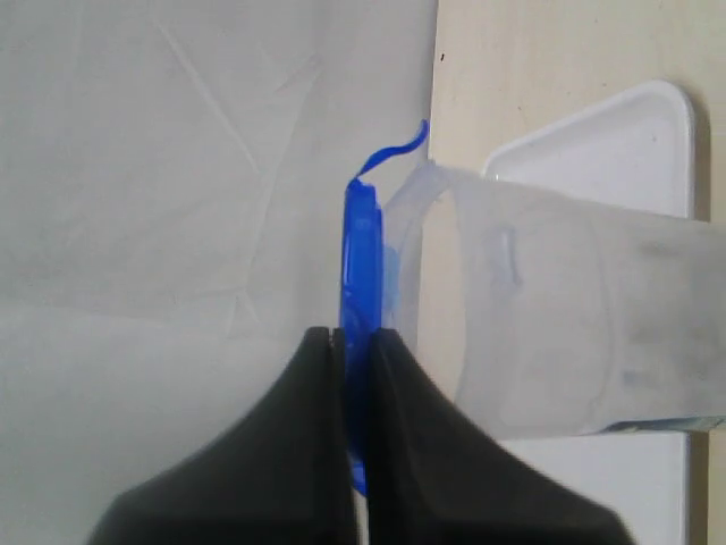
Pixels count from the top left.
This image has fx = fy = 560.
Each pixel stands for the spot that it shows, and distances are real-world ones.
Operator: For the log: distance between point (x=647, y=416) and point (x=387, y=166)?
Robot: approximately 45.4 cm
Operator: hey which is further back, point (x=447, y=28) or point (x=32, y=348)
Robot: point (x=447, y=28)
Operator: Determine the distance from point (x=354, y=275) to point (x=447, y=28).
Robot: approximately 50.6 cm
Operator: Work out how far point (x=354, y=275) is from the camera's viewpoint.
Robot: approximately 12.4 cm
Operator: Depth to point (x=387, y=166), please.
Robot: approximately 58.4 cm
Operator: Can you estimate how far point (x=677, y=479) is from point (x=32, y=348)?
Robot: approximately 46.3 cm
